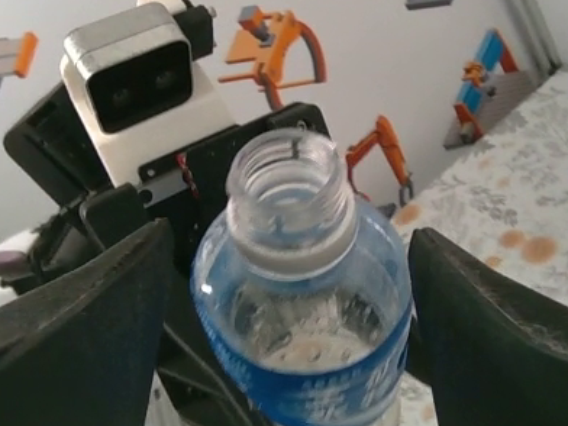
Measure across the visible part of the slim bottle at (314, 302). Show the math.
Actual span ≈ 6.0 cm
Edge pixels: (223, 367), (401, 243)
Span in pixels = sqrt((401 - 223)^2 + (367 - 243)^2) = 217 px
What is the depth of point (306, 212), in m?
0.130
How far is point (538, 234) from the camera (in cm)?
66.6
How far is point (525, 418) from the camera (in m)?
0.075
